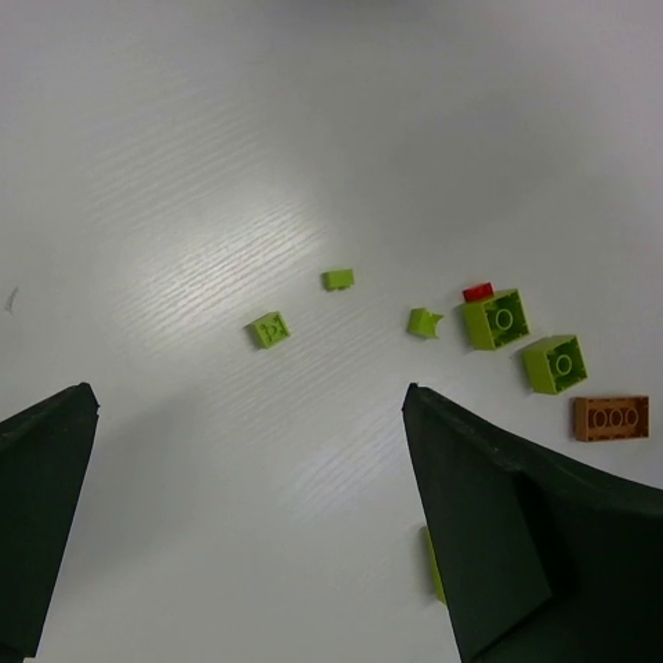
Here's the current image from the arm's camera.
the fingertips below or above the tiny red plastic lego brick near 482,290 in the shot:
below
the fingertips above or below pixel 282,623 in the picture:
above
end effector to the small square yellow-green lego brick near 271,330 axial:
113 millimeters
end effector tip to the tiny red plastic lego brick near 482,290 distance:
257 millimeters
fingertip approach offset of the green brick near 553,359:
135 millimeters
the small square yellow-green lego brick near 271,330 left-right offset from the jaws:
right 7 millimeters
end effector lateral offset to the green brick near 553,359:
right 197 millimeters
